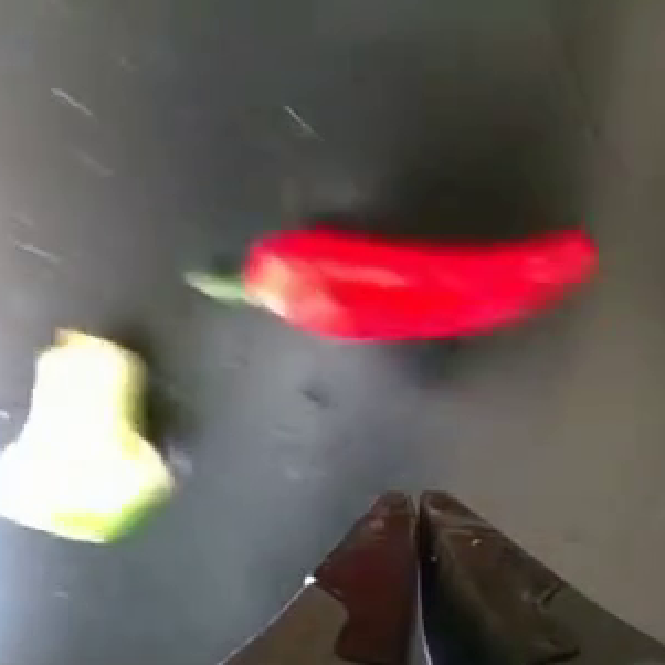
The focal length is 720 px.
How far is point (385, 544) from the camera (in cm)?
8.4
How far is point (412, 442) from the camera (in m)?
0.13
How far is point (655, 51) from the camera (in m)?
0.10
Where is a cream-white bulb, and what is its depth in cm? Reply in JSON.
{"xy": [82, 445], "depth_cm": 13.2}
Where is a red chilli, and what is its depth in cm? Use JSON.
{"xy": [407, 283], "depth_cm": 10.2}
